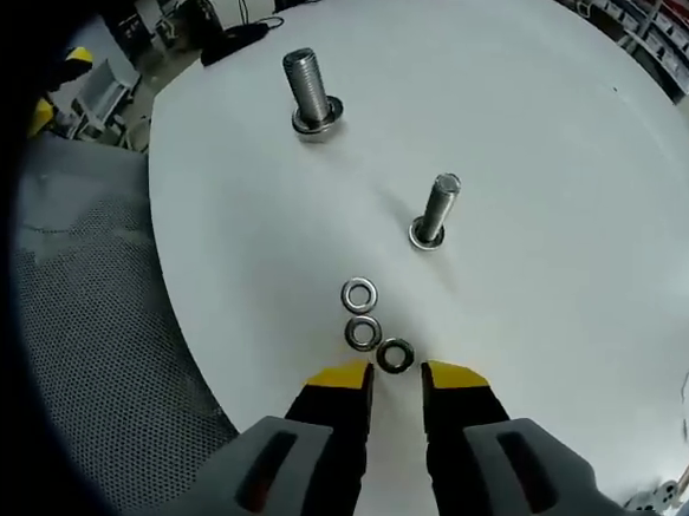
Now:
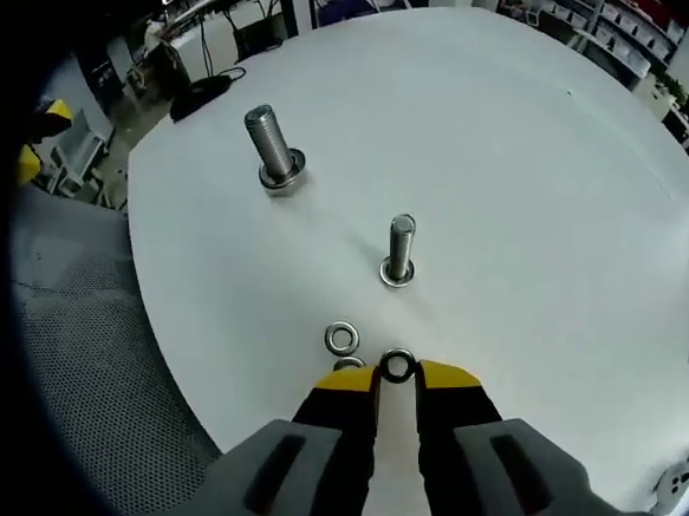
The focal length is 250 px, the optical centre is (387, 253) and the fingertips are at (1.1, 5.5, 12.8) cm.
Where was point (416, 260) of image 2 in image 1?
[448, 225]
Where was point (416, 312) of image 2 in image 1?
[440, 280]
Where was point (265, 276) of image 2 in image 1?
[287, 224]
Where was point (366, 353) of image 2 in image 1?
[382, 314]
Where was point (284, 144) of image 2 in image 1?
[322, 90]
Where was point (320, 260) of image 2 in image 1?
[347, 212]
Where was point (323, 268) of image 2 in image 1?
[349, 221]
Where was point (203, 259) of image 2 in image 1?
[224, 202]
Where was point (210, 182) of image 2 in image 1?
[239, 125]
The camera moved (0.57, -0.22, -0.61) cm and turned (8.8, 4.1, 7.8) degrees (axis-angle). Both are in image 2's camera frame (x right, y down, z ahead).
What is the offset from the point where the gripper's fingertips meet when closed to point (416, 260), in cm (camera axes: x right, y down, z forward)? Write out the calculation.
Match in image 1: (448, 225)
Lens distortion: too large to triangulate
Estimated depth ≈ 14.9 cm
Right of the camera = (x - centre x) · depth / focal length = (416 - 387) · 14.9 / 250 = 1.7 cm
Down from the camera = (y - centre y) · depth / focal length = (260 - 253) · 14.9 / 250 = 0.4 cm
From the fingertips = (right, down, depth) - fingertips = (1.7, 0.4, 14.9) - (1.1, 5.5, 12.8) = (0.6, -5.1, 2.1) cm
Would the fingertips close on that exact spot? no
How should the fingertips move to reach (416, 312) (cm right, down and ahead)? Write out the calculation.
Match in image 1: (440, 280)
Lens distortion: small
Corrected for the turn = (440, 280) rotated by (-8.8, -4.1, -7.8) degrees = (429, 313)
Shift in x = 429 - 416 = 13 px
Pixels from centre = 429 - 387 = 42 px
Depth = (focal length · move right - pixels from centre · move ahead) / shift = (250 · 0.57 - 42 · (-0.61)) / 13 = (142.5 - (-25.62)) / 13 = 168.12 / 13 = 12.9 cm
Right of the camera = (x - centre x) · depth / focal length = (416 - 387) · 12.9 / 250 = 1.5 cm
Down from the camera = (y - centre y) · depth / focal length = (312 - 253) · 12.9 / 250 = 3.0 cm
From the fingertips = (right, down, depth) - fingertips = (1.5, 3.0, 12.9) - (1.1, 5.5, 12.8) = (0.4, -2.5, 0.1) cm
Would the fingertips close on that exact spot? no
